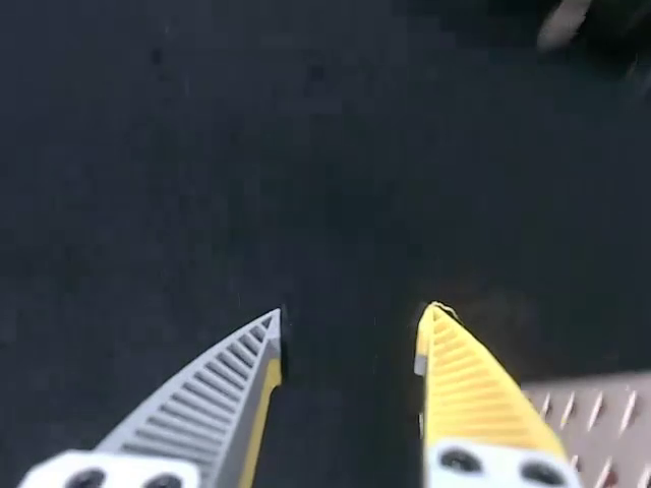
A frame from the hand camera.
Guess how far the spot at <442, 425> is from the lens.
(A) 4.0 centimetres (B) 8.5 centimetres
(B) 8.5 centimetres

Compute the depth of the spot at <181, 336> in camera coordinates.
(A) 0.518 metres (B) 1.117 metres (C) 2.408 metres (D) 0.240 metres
(D) 0.240 metres

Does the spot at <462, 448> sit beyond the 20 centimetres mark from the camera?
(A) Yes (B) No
(B) No

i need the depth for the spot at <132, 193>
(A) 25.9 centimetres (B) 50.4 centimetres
(A) 25.9 centimetres

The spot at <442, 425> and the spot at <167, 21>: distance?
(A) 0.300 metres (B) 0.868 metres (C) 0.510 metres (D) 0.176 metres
(A) 0.300 metres

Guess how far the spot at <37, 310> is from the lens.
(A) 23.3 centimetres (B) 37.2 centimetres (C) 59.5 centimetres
(A) 23.3 centimetres

